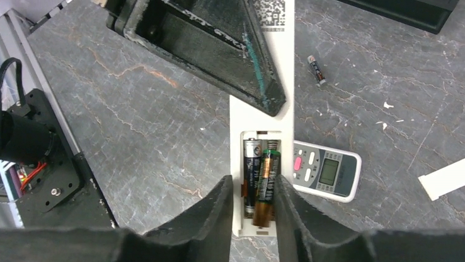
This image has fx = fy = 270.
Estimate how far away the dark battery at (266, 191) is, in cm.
14.7
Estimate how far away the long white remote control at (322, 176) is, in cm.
29.2
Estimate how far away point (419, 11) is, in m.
0.315
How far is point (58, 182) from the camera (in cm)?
37.2
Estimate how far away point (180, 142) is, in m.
0.359
